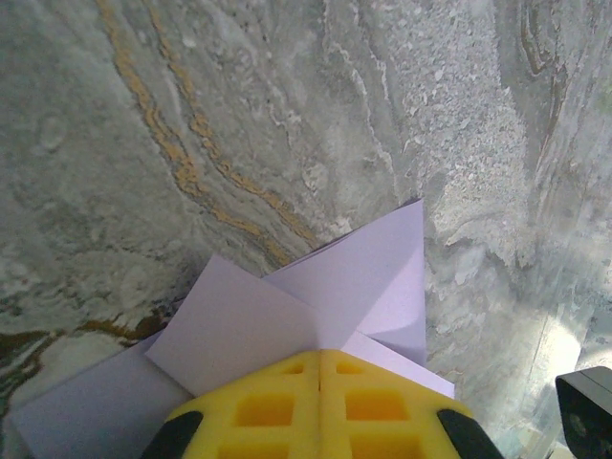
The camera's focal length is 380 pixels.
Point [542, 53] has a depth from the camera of 14.2 centimetres.
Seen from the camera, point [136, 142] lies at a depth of 5.2 centimetres.
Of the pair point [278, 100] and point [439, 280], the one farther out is point [439, 280].
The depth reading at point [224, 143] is 6.1 centimetres.
